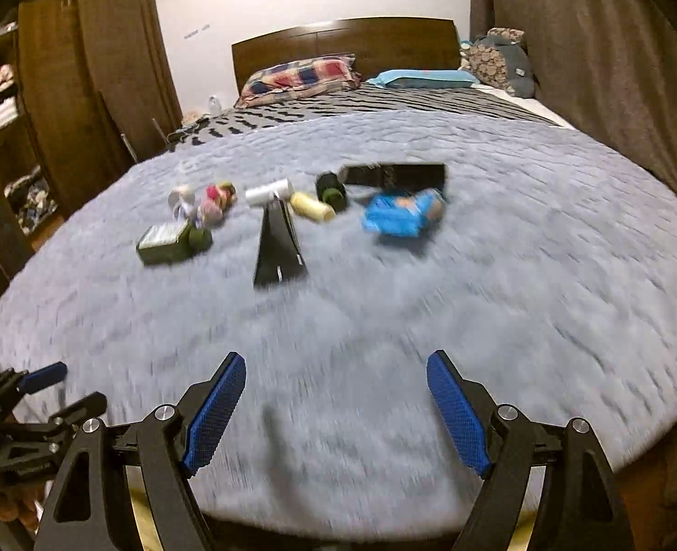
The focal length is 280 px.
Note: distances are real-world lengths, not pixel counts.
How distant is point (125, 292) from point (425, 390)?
0.269 m

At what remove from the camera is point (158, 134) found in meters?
1.395

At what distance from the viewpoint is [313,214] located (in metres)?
0.246

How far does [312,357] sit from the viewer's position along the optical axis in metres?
0.145

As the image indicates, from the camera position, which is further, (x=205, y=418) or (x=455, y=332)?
(x=455, y=332)

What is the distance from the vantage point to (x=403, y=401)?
0.124 m

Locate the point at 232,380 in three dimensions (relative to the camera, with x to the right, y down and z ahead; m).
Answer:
(-0.041, 0.040, 0.097)

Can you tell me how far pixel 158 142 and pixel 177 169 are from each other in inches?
52.62

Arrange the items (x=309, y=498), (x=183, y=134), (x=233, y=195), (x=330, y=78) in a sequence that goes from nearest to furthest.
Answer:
(x=309, y=498), (x=233, y=195), (x=330, y=78), (x=183, y=134)

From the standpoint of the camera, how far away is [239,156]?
0.485 meters

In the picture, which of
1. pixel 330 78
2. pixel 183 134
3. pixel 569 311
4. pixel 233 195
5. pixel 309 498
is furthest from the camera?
pixel 183 134

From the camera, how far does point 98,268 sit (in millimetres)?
262

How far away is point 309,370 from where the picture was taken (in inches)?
5.52

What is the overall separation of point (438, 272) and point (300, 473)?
0.140m

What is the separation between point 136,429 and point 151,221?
0.351m

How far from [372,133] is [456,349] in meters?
0.428

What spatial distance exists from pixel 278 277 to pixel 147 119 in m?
1.863

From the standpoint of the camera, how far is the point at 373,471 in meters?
0.108

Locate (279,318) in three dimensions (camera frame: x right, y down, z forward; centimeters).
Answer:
(-3.5, 2.6, 16.5)

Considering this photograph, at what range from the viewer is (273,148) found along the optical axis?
1.569 feet

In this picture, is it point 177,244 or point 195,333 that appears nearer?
point 195,333

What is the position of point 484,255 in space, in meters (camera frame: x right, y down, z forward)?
(0.100, -0.014, 0.175)

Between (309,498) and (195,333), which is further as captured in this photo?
(195,333)
